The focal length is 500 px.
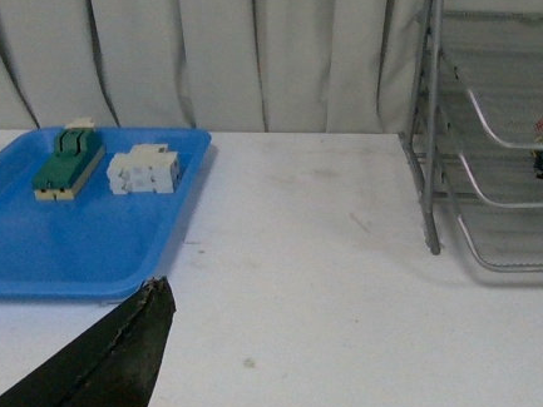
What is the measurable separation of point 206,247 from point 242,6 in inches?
12.69

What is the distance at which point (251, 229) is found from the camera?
1.865ft

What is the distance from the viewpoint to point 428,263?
49.8 cm

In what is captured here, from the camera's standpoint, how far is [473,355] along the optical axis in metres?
0.403

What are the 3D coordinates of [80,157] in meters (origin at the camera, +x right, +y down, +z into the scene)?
(-0.244, -0.060, 0.669)

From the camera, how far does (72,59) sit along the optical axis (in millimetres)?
725

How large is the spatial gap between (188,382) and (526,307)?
0.989 feet

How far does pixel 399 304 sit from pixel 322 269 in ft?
0.281

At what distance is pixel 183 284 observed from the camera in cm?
50.1

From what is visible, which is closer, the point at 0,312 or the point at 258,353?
the point at 258,353

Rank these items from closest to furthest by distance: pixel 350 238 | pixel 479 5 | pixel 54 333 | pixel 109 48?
pixel 54 333 < pixel 350 238 < pixel 479 5 < pixel 109 48

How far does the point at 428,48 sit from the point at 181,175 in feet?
1.211

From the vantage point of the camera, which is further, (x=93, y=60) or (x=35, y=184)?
(x=93, y=60)

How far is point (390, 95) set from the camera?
700 mm

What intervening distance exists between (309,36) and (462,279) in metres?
0.385

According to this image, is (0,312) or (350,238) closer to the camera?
(0,312)

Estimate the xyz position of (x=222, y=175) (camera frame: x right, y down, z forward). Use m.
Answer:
(-0.063, -0.037, 0.671)

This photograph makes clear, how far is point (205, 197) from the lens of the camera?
0.632m

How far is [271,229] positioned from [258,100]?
0.251 meters

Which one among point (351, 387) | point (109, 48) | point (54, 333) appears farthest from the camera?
point (109, 48)

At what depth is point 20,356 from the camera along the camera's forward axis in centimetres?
43.8

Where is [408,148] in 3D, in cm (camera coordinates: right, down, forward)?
(19.4, -7.8, 69.4)

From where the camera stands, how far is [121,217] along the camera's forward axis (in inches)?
23.75
